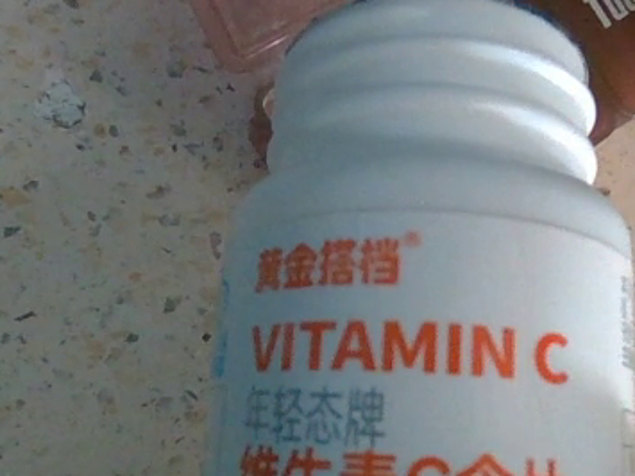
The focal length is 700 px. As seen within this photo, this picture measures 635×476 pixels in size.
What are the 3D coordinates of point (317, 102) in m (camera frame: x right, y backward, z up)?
(0.000, -0.067, 0.013)

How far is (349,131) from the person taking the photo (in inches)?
2.53

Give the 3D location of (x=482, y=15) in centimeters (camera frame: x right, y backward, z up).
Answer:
(1.5, -6.5, 2.1)

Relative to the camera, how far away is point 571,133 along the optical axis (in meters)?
0.066

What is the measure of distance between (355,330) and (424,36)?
0.028 m

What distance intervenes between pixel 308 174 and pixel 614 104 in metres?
0.085

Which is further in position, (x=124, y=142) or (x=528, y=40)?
(x=124, y=142)

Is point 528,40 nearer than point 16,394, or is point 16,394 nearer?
point 528,40

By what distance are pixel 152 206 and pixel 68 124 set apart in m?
0.021

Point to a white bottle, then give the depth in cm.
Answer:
[423, 405], 5.2 cm

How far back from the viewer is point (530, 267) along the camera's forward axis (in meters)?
0.056

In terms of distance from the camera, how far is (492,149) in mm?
62

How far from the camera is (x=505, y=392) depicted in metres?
0.053

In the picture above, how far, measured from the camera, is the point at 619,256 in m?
0.063

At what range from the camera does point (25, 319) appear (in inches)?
4.95

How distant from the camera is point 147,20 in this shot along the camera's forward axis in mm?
138

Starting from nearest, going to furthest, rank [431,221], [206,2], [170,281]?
[431,221] < [206,2] < [170,281]
